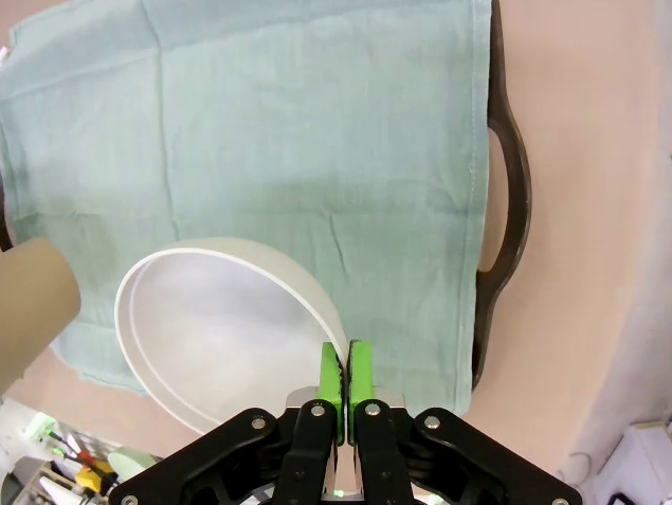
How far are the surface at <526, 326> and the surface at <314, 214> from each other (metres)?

Close to 0.17 meters.

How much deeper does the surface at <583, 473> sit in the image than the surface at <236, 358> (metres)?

Close to 1.31 meters.

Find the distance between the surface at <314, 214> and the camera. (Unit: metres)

I'd say 0.23 meters.

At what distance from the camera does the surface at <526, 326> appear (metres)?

Around 0.25 meters.

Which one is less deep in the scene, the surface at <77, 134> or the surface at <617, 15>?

The surface at <617, 15> is closer to the camera.

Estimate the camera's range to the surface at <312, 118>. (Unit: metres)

Looks like 0.21 meters.

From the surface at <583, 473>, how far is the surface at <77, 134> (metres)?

Estimated: 2.33 meters.

